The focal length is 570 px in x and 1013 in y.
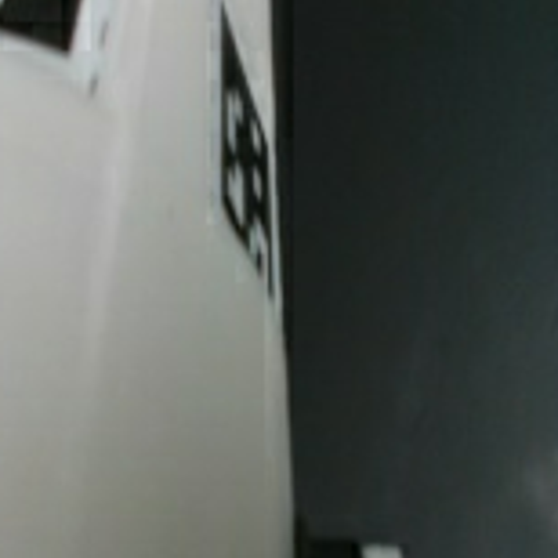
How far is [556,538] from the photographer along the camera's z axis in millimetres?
184

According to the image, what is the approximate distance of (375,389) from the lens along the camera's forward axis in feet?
0.599

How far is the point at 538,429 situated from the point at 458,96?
0.066 meters

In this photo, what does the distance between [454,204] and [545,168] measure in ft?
0.108

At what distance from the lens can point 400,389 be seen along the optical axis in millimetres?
184

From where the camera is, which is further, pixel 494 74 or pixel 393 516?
pixel 494 74

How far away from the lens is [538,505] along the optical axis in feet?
0.605

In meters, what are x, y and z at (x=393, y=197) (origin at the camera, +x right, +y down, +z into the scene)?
(0.038, -0.015, 0.192)

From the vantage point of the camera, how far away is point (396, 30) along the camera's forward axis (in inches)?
7.91

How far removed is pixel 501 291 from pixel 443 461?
0.038 metres

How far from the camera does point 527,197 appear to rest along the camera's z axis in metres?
0.198

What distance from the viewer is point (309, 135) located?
0.628 feet

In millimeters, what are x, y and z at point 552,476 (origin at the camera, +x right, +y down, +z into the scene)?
(85, 35, 186)

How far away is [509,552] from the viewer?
0.181 meters

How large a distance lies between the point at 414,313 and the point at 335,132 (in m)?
0.042

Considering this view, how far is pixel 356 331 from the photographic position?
0.184 meters

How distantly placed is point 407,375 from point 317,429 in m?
0.031

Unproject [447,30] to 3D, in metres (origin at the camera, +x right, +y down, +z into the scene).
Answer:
(0.058, -0.048, 0.203)

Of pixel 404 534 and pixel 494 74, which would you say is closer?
pixel 404 534

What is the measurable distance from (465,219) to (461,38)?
0.037 metres
